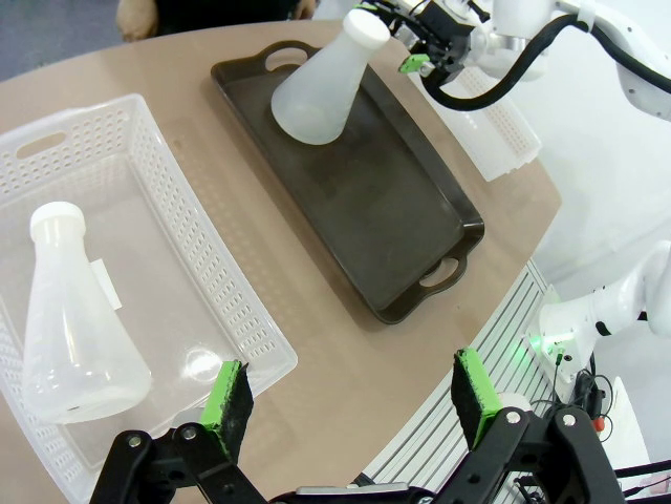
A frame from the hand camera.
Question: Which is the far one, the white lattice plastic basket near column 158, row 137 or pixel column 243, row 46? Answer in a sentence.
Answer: Checking the white lattice plastic basket near column 158, row 137 against pixel column 243, row 46, the farther from the camera turns out to be pixel column 243, row 46.

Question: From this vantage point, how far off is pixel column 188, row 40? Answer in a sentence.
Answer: The distance between the lens and pixel column 188, row 40 is 44.5 cm.

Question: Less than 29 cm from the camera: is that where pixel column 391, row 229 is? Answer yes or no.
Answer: no

